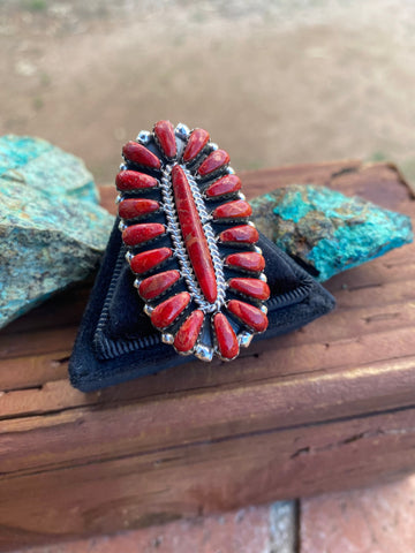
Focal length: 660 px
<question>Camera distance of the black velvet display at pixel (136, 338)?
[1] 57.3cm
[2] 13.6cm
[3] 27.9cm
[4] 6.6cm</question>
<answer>2</answer>
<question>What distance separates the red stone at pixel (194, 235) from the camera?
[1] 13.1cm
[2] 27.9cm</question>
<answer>1</answer>
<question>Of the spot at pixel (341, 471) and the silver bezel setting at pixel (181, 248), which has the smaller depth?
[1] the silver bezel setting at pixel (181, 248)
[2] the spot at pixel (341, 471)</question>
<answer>1</answer>
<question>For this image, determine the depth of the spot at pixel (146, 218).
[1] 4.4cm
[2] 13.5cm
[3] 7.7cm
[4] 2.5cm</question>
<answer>2</answer>
